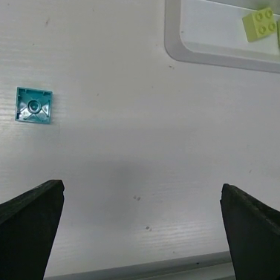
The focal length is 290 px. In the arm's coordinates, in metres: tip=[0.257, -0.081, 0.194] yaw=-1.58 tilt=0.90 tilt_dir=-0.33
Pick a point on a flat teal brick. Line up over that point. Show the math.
Flat teal brick: pixel (34, 104)
Spot straight below the gripper: (85, 163)
Offset right in the picture ≈ -0.052 m
Offset up in the picture ≈ 0.060 m
Picture right, in the arm's axes = (cos(yaw), sin(yaw)) = (cos(-1.58), sin(-1.58)) = (-0.009, -1.000)
Picture up, in the arm's axes = (-sin(yaw), cos(yaw)) = (1.000, -0.009)
Move = offset right × picture right + offset up × picture up = -0.052 × (-0.009, -1.000) + 0.060 × (1.000, -0.009) = (0.060, 0.051) m
Goal = tip + move = (0.257, -0.081) + (0.060, 0.051) = (0.317, -0.030) m
Length of the move = √(0.060² + 0.051²) = 0.079 m
Lined up to begin with (within 0.02 m)? 0.079 ≥ 0.02, so no
